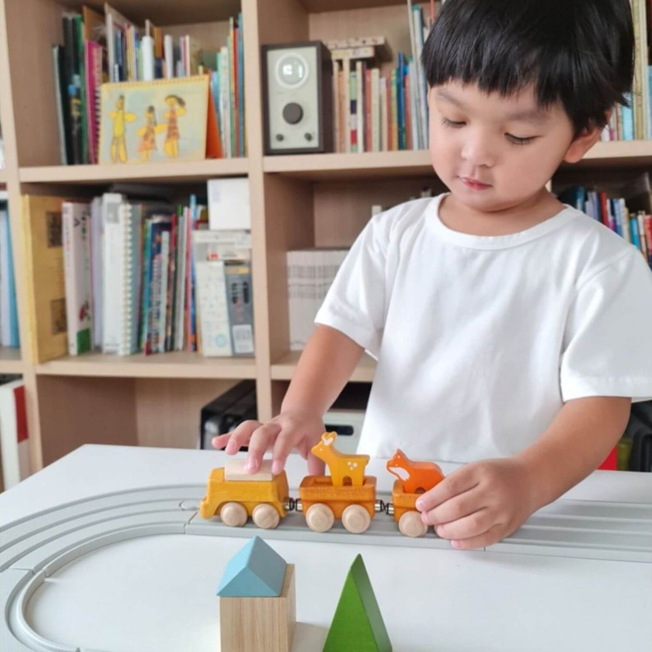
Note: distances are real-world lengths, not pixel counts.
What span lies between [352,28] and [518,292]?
904 mm

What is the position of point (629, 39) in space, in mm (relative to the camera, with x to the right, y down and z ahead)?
(294, -278, 695)

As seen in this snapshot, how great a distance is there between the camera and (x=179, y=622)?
41cm

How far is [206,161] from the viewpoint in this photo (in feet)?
4.03

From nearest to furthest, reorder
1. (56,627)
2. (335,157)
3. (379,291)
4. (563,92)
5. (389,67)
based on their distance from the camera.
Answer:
(56,627) < (563,92) < (379,291) < (335,157) < (389,67)

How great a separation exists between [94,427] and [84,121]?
25.2 inches

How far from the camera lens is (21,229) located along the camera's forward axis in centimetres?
128

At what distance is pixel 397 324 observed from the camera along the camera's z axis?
83cm

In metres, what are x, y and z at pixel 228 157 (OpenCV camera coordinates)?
(-0.18, -0.31, 1.32)

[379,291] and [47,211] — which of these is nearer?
[379,291]

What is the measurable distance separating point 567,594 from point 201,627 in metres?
0.22

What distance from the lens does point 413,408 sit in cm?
82

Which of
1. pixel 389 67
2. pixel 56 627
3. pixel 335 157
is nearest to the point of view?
pixel 56 627

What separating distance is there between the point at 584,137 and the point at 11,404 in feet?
3.55

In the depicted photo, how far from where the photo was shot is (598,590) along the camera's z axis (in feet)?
1.46

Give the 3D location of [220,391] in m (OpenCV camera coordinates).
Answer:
(-0.24, 0.15, 1.66)

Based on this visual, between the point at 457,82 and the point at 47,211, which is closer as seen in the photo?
the point at 457,82

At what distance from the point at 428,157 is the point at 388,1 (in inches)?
17.8

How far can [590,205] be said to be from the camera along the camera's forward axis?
3.98 feet

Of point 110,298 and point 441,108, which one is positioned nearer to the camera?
point 441,108

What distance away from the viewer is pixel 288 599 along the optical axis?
380 mm

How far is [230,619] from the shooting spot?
1.21 feet

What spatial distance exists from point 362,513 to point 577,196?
88cm
